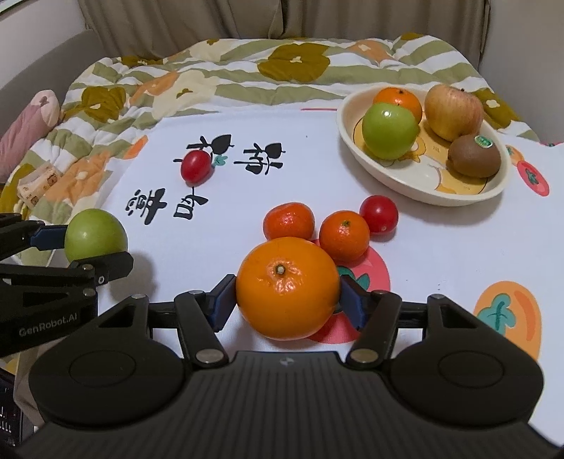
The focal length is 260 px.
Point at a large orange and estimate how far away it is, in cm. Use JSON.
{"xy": [287, 288], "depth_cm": 11.5}
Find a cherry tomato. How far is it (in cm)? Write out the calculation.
Location: (379, 214)
Opposite edges: (370, 196), (391, 234)
Span in the image = sqrt((391 - 370)^2 + (234 - 196)^2) = 43 px
Actual span: about 3.4 cm
Distance from the camera = focal length * actual span / span in the image = 260 * 3.4 / 43 = 20.6 cm
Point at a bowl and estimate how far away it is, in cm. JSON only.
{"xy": [353, 148], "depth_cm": 21.6}
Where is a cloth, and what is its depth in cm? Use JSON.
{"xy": [247, 219], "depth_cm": 22.5}
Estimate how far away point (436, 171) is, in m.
0.23
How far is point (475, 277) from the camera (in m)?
0.17
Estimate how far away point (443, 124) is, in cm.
23.6
